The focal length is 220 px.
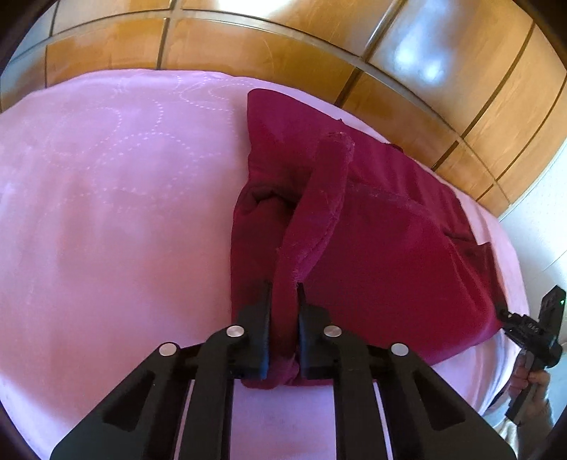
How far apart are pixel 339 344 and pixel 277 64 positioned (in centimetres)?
47.1

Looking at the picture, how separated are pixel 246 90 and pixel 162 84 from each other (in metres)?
0.15

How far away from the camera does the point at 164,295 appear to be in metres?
0.12

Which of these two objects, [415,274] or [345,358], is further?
[415,274]

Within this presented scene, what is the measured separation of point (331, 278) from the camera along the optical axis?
0.15 m

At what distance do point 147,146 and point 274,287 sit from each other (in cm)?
19.6

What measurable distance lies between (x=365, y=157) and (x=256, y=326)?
0.26 metres

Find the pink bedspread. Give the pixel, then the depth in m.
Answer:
(124,212), 0.137 m

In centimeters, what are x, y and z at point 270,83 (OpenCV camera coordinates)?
(-2.6, -30.0, 35.5)

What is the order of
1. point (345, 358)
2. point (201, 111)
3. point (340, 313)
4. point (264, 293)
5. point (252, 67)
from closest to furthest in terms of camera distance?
1. point (345, 358)
2. point (264, 293)
3. point (340, 313)
4. point (201, 111)
5. point (252, 67)

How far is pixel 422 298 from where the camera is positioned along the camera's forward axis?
6.64 inches

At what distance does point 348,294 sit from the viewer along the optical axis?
151 millimetres

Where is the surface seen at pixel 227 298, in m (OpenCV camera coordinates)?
(-0.037, 0.042, 0.137)

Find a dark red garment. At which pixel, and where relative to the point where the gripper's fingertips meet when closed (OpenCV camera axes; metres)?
(390, 248), offset (0.099, -0.023, 0.053)

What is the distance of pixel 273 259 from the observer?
5.52 inches

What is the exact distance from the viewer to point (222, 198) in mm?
181

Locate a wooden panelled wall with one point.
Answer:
[443,88]

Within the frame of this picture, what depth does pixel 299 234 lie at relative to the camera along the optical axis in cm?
12.0

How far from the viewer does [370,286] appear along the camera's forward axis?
16.0 cm

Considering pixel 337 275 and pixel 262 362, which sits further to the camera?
pixel 337 275
